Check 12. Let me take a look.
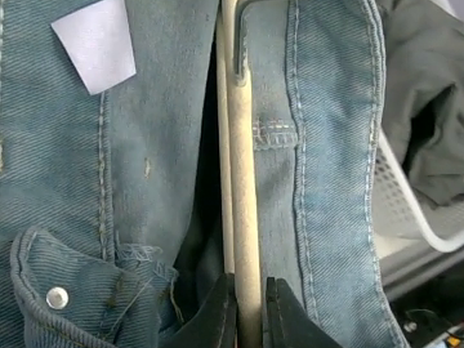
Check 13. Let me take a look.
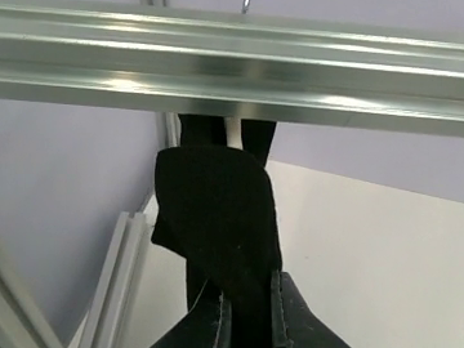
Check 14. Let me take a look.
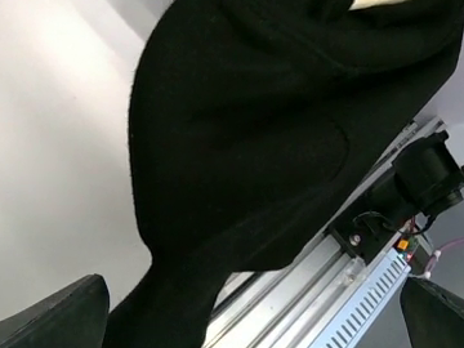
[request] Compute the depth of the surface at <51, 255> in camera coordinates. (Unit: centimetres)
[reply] Roughly 45.1 cm
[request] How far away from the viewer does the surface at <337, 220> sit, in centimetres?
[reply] Roughly 62.4 cm
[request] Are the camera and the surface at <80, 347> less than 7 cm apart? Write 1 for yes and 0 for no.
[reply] 0
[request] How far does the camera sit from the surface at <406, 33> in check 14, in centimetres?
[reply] Roughly 21.2 cm
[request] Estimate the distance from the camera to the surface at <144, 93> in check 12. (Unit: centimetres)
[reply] Roughly 18.7 cm
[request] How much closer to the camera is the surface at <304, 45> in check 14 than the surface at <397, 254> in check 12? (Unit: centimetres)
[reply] 48.7 cm
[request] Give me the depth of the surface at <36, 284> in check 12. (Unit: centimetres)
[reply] Roughly 15.5 cm
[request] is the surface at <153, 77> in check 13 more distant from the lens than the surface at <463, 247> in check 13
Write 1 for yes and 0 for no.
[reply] 0
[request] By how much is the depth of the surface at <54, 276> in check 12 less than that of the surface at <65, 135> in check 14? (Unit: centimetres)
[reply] 36.7 cm
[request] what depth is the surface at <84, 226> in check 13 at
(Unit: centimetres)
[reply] Roughly 63.3 cm
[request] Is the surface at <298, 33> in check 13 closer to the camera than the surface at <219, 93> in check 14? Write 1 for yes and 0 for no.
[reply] 0
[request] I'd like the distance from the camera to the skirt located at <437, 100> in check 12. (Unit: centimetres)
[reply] Roughly 54.8 cm
